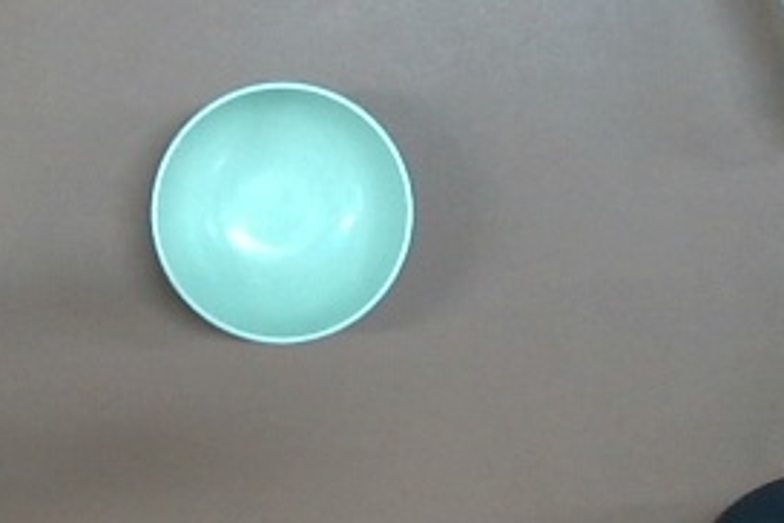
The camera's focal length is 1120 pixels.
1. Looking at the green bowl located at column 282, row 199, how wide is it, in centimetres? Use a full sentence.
Width-wise, the green bowl located at column 282, row 199 comes in at 13.8 centimetres.
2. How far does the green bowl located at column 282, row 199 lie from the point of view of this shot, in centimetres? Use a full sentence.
The distance from the camera to the green bowl located at column 282, row 199 is 61.7 centimetres.
